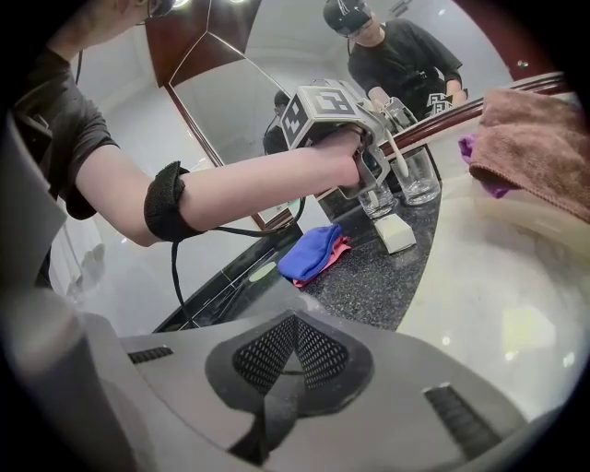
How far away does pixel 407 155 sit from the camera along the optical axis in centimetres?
22.5

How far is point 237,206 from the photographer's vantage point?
0.452 ft

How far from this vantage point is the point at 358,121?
0.128m

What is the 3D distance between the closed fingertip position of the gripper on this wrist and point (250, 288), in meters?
0.367

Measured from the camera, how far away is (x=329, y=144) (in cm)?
15.1

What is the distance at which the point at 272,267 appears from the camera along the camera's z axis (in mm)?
465

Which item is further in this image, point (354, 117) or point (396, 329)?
point (354, 117)

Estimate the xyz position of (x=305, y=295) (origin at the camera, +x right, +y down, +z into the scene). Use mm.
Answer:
(15, 96, 226)

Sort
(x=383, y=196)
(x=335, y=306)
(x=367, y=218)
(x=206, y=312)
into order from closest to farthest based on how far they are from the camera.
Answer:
1. (x=335, y=306)
2. (x=383, y=196)
3. (x=367, y=218)
4. (x=206, y=312)

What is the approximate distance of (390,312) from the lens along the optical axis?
11.2 centimetres

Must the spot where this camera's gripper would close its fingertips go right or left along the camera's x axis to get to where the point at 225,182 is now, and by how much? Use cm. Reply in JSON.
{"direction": "left", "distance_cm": 6.5}

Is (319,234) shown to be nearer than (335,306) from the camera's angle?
No

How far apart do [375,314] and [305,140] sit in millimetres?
218

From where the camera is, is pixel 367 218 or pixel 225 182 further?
pixel 367 218

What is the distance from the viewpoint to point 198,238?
463 millimetres

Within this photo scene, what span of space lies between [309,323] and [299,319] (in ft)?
0.038

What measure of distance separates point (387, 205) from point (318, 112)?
0.243 meters

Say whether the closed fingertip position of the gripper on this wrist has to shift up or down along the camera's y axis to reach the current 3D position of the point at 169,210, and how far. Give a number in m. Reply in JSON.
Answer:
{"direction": "up", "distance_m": 0.082}

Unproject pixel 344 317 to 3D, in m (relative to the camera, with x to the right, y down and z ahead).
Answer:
(0.054, 0.091, 0.142)

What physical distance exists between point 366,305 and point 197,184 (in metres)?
0.225

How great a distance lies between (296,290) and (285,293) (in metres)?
0.030

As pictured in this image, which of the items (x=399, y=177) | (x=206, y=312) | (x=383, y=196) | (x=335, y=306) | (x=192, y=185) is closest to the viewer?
(x=192, y=185)

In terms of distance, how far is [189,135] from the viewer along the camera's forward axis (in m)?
0.439

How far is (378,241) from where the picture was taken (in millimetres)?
223

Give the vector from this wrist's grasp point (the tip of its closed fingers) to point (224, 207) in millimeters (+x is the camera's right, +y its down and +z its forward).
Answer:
(-68, -85, 26)

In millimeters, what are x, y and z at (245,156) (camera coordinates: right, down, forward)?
(-680, -1095, 1622)

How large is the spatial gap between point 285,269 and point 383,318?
0.763 ft
